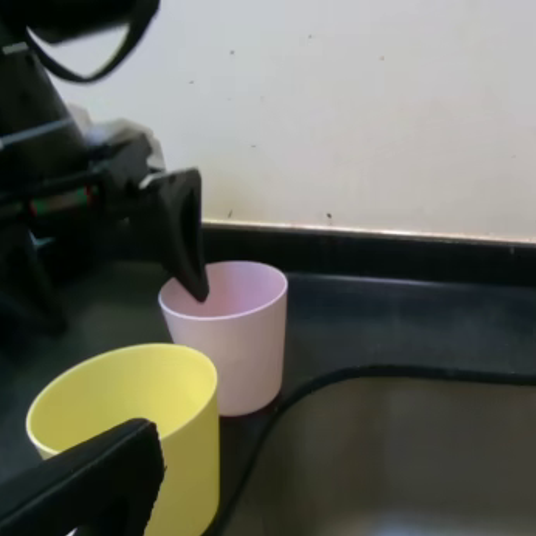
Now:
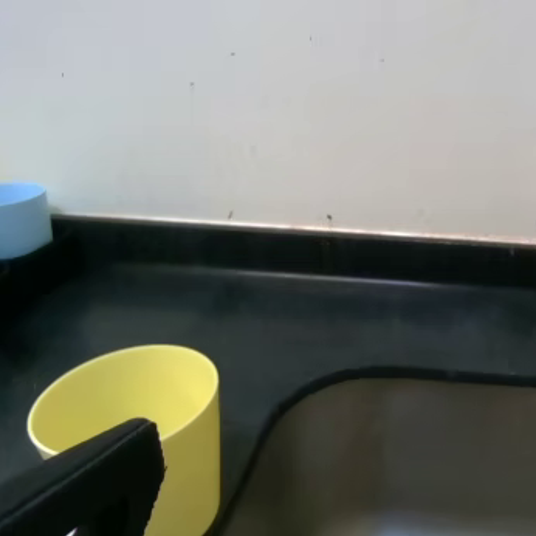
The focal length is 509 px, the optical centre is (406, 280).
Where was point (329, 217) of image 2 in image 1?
[328, 216]
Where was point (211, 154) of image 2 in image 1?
[210, 152]
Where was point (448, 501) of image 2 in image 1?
[448, 500]
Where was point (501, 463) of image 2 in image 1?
[501, 463]
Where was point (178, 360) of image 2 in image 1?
[177, 359]
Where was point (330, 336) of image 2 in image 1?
[330, 335]
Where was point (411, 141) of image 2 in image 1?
[411, 140]
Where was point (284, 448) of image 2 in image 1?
[283, 447]
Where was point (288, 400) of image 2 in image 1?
[288, 399]
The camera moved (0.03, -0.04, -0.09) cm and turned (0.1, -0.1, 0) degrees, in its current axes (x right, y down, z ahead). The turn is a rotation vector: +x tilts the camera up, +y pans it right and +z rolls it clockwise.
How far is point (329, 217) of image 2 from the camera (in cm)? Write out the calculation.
Same point in image 1: (328, 216)
Lens distortion: small
Without the rotation = (328, 216) rotated by (-0.1, 0.1, 0) degrees = (329, 217)
Parallax in x = 329 - 329 = 0 px, too small to triangulate
Depth by eye: about 49.8 cm
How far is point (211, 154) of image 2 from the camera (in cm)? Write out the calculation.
Same point in image 1: (210, 152)
Lens distortion: small
Without the rotation = (210, 152) rotated by (-0.1, 0.1, 0) degrees = (211, 153)
Parallax in y = 153 - 154 = -1 px, too small to triangulate
Depth by eye: about 47.8 cm
